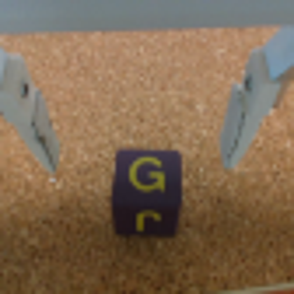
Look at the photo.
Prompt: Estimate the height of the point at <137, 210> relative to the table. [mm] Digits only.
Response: 29

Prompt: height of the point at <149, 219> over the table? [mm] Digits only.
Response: 21

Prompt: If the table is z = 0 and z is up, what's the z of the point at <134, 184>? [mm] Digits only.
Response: 35

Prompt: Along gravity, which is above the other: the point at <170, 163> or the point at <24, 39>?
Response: point at <170, 163>

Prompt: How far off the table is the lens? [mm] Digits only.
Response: 194

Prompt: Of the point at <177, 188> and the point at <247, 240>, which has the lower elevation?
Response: point at <247, 240>

